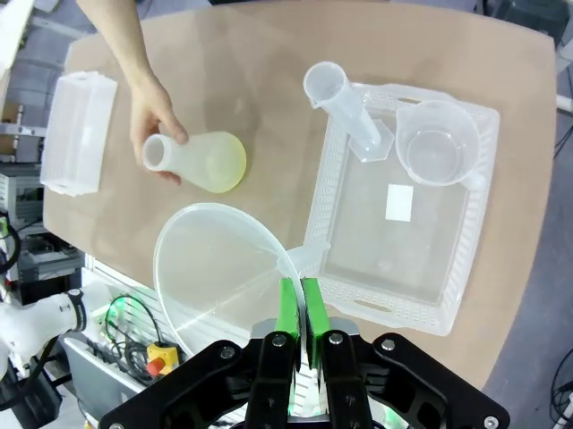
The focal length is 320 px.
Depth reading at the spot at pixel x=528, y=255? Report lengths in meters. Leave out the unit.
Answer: 0.371
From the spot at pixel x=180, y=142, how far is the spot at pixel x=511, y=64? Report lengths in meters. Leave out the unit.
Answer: 0.495
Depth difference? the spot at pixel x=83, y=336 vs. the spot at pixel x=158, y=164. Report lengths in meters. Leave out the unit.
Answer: 0.568
